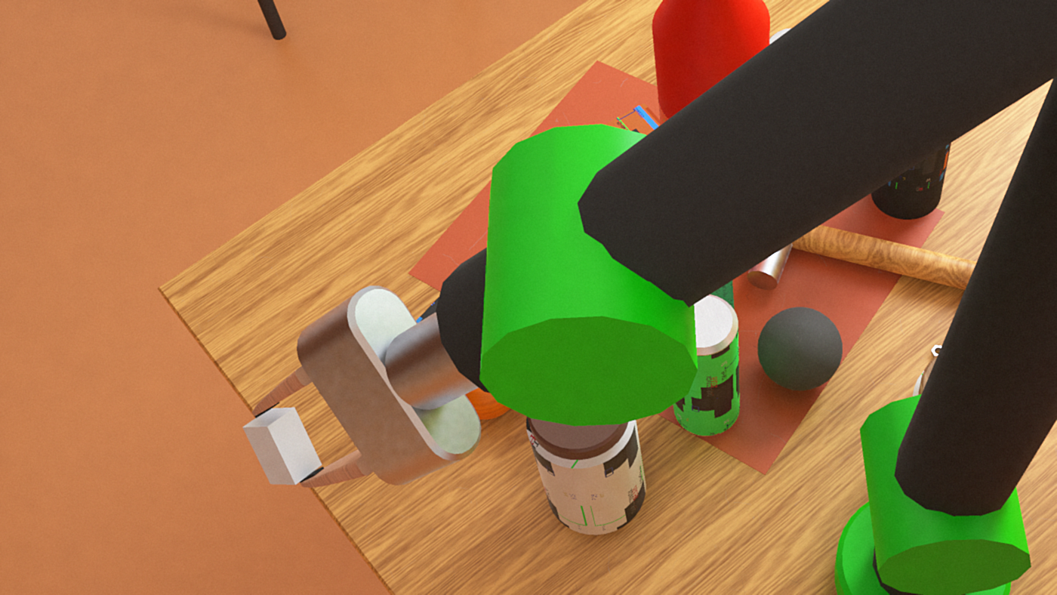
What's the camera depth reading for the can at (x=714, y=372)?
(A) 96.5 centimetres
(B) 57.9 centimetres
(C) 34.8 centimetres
(A) 96.5 centimetres
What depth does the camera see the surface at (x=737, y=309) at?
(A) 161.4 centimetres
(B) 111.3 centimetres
(B) 111.3 centimetres
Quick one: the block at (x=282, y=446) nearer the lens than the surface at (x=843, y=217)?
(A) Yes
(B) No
(A) Yes
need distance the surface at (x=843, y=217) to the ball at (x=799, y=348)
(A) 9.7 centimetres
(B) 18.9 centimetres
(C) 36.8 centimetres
(B) 18.9 centimetres
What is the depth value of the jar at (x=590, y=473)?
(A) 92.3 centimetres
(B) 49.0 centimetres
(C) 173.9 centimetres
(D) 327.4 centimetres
(A) 92.3 centimetres
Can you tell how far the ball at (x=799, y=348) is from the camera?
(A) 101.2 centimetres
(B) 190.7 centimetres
(A) 101.2 centimetres
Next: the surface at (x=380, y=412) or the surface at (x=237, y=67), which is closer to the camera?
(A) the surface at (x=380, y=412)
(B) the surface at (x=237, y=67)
(A) the surface at (x=380, y=412)
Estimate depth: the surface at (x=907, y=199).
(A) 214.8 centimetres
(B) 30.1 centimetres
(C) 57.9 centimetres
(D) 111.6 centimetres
(D) 111.6 centimetres
